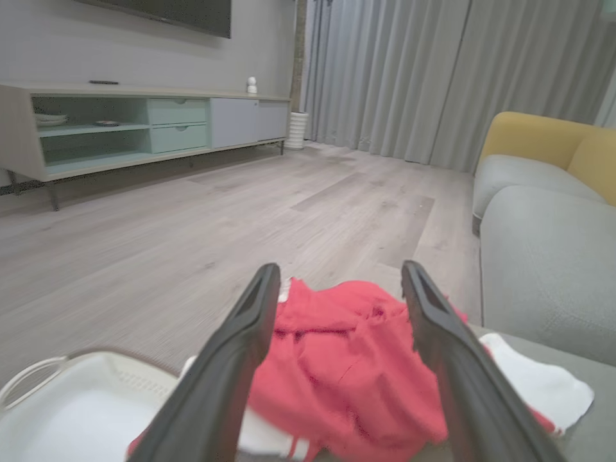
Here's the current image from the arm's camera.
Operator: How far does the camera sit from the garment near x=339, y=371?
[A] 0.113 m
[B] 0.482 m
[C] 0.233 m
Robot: C
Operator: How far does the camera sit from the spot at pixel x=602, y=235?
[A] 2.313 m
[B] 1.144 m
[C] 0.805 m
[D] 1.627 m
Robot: C
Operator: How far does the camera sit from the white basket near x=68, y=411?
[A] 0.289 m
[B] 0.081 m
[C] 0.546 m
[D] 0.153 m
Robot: C
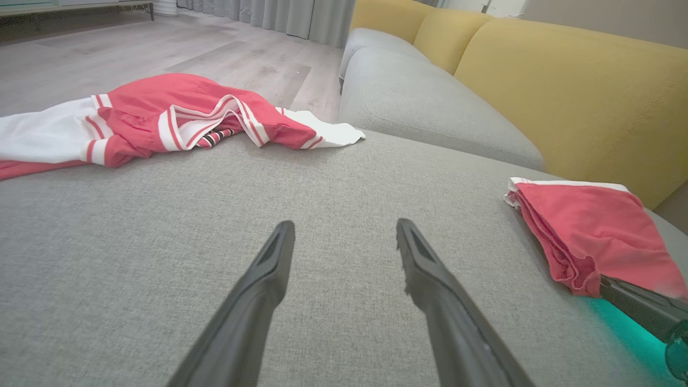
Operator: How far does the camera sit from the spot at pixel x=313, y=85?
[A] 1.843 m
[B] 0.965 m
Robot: A
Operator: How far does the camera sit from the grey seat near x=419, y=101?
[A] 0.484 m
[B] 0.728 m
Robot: B
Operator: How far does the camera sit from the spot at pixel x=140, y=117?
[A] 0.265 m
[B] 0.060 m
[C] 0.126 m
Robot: A
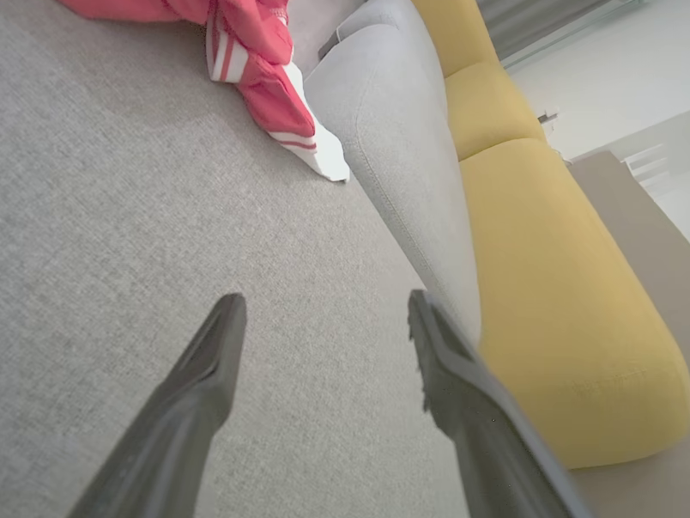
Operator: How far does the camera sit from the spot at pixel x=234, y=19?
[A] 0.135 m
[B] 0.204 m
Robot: B
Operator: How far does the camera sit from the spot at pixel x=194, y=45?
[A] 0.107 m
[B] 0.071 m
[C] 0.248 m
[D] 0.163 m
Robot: C
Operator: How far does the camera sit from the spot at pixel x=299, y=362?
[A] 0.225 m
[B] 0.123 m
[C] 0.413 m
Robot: A
